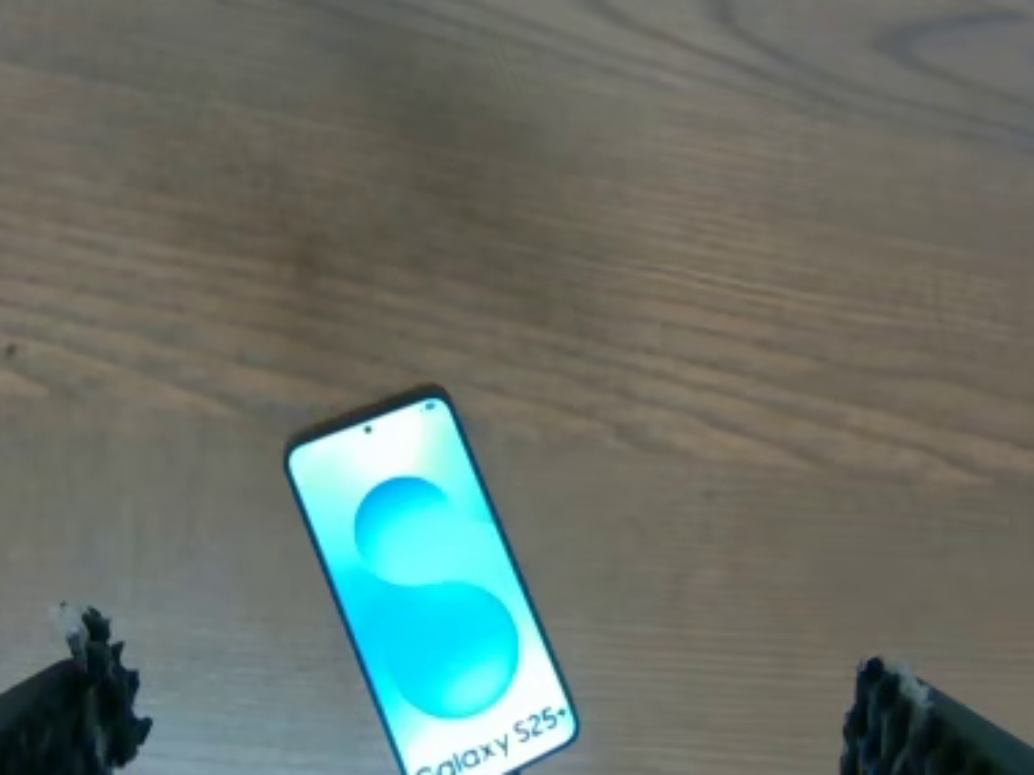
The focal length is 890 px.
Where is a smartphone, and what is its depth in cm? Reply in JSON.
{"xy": [446, 631], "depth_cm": 36.5}
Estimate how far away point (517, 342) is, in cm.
40.7
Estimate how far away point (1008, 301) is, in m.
0.48
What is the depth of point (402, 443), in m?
0.38
